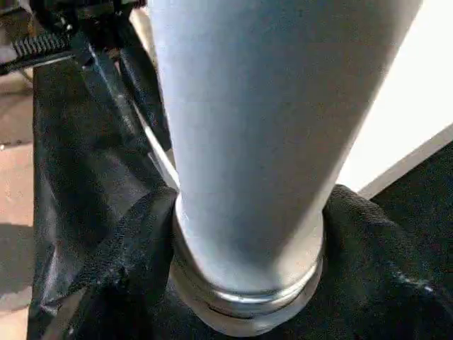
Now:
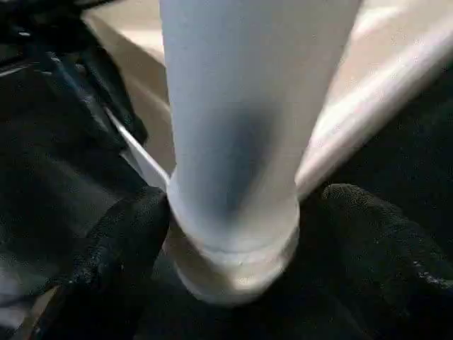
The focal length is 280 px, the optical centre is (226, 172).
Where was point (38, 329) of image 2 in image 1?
on the gripper
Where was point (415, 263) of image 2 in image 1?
on the gripper
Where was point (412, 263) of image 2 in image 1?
on the gripper
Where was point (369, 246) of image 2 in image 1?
on the gripper
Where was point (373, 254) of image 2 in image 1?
on the gripper
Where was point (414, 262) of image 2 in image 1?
on the gripper
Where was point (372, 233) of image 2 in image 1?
on the gripper
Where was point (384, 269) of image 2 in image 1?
on the gripper
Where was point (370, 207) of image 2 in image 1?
on the gripper
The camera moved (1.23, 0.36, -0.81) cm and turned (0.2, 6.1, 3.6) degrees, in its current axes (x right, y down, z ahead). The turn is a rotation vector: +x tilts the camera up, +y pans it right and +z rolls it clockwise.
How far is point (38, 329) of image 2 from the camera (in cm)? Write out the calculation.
Match in image 1: it moves with the camera, so can't triangulate
Depth by eye ~ 5.2 cm
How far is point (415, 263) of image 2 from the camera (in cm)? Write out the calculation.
Match in image 1: it moves with the camera, so can't triangulate
Depth by eye ~ 6.1 cm
